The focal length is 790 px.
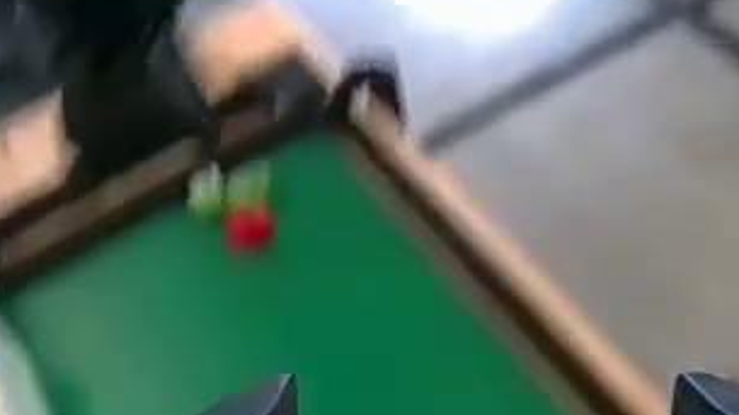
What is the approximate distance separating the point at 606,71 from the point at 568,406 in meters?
1.526

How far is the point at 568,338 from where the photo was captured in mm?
489

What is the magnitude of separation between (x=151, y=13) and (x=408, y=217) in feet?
0.797

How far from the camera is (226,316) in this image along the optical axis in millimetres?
561

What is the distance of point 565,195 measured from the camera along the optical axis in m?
1.649

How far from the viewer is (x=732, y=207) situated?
1.555m

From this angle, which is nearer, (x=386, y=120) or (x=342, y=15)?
(x=386, y=120)

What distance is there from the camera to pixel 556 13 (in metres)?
2.030

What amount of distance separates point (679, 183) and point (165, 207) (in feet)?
4.159

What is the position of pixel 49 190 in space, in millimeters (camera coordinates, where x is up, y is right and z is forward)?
(12, -251, 651)

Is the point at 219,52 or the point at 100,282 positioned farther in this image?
the point at 219,52

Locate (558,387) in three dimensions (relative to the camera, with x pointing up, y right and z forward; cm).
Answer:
(-11.2, 11.8, 48.0)

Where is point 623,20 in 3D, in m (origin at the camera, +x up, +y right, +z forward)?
(0.461, 0.634, 1.971)

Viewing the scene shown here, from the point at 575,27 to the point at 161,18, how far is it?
1.714 metres

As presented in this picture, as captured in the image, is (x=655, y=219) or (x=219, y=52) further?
(x=655, y=219)

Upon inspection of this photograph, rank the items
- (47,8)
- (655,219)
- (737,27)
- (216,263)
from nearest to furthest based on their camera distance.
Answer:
(47,8) → (216,263) → (655,219) → (737,27)

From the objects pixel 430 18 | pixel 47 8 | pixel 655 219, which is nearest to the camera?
pixel 47 8

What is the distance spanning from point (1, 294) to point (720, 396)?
60.5 centimetres

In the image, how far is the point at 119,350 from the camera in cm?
55.9

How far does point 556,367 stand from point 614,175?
1250 millimetres

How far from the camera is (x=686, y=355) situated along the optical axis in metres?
1.364

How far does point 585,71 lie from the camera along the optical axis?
187.8 cm

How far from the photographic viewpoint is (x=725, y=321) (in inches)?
54.88
